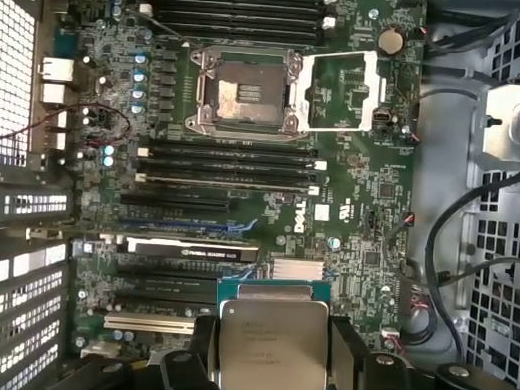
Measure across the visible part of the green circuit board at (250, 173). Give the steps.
Real span ≈ 28.4 cm
Opposite edges: (77, 164), (411, 182)
Span in pixels = √((411 - 77)² + (182 - 164)²) = 334 px
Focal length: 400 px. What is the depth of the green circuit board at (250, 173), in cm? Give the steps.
Depth = focal length · real span / span in pixels = 400 · 28.4 / 334 = 34.0 cm
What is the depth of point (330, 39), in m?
0.330
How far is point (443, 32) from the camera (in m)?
0.346
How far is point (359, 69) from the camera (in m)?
0.332
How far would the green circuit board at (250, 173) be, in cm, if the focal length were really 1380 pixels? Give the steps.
Depth = focal length · real span / span in pixels = 1380 · 28.4 / 334 = 117.3 cm
